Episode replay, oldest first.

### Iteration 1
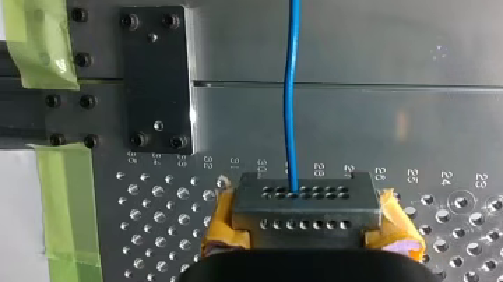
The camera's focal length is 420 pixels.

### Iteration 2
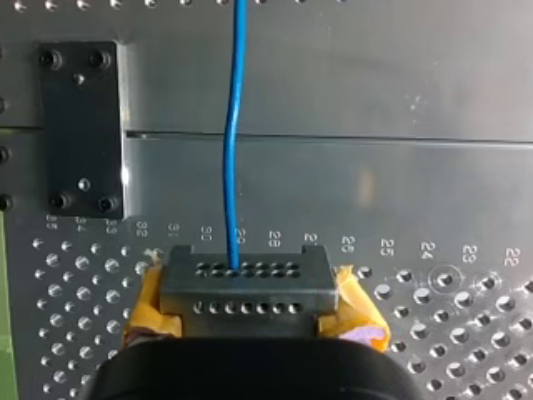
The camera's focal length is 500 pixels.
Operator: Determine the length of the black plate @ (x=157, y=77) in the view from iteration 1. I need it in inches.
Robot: 3.9 inches
